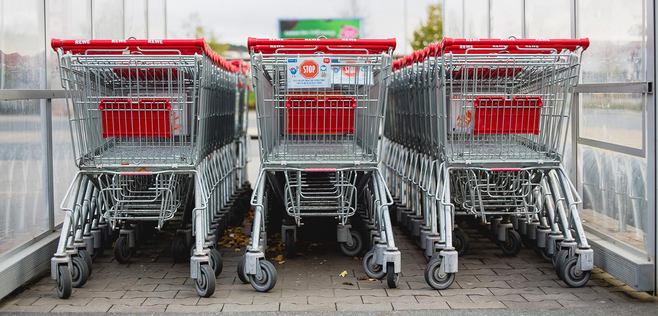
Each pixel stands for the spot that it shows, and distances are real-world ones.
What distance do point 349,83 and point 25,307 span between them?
8.77 ft

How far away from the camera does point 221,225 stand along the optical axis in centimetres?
640

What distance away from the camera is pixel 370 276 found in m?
5.03

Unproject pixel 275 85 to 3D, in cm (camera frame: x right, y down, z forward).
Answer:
(-41, -56, 531)

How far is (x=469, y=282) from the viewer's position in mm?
5082

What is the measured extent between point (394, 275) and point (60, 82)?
3312 millimetres

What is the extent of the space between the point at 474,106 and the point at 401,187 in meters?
2.62

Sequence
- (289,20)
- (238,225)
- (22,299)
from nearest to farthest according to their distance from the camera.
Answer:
(22,299), (238,225), (289,20)

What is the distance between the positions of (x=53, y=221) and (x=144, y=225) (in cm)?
79

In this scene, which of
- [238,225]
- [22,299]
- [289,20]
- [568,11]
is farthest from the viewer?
[289,20]

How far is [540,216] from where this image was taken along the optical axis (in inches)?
214

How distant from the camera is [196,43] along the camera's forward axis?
15.6 feet

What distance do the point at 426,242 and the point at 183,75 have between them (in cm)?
230

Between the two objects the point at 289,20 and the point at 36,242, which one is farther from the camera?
the point at 289,20

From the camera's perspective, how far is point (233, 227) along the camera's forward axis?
742cm

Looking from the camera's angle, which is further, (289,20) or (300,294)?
(289,20)

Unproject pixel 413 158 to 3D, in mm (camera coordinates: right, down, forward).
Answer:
(837, 0, 6797)

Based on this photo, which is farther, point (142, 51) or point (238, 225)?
point (238, 225)

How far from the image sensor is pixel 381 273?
196 inches

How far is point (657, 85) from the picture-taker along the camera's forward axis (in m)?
4.35

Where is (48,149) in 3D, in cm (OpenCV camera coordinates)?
(-230, -7, 561)

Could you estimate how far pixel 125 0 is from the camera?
771 cm

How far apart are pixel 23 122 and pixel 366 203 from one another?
307cm
